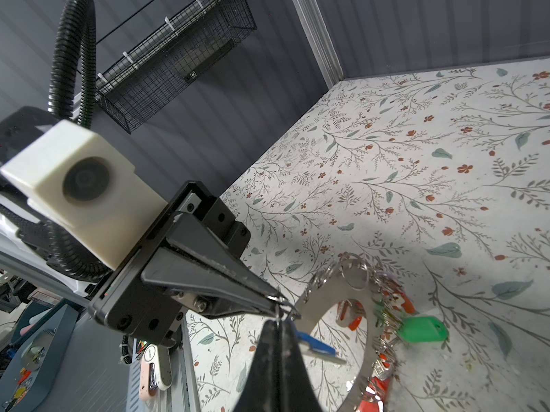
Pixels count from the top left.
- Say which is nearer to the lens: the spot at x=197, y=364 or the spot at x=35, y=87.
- the spot at x=197, y=364
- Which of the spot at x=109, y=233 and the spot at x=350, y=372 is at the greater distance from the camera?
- the spot at x=350, y=372
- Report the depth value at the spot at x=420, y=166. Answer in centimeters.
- 35.7 cm
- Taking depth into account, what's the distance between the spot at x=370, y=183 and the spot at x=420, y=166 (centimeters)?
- 7.7 cm
